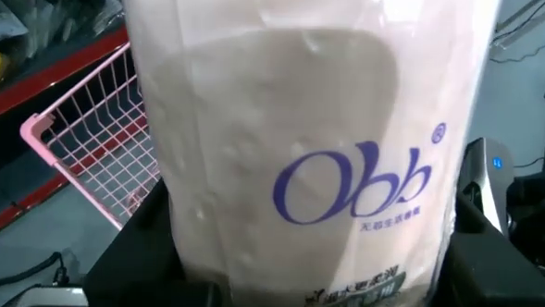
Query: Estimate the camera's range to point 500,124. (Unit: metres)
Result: about 1.66 metres
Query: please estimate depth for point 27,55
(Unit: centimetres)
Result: about 66 centimetres
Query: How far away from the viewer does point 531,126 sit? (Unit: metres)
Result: about 1.72 metres
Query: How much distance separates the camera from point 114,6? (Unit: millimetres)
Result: about 765 millimetres
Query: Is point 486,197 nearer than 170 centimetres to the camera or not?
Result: yes
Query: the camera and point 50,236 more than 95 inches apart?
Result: no
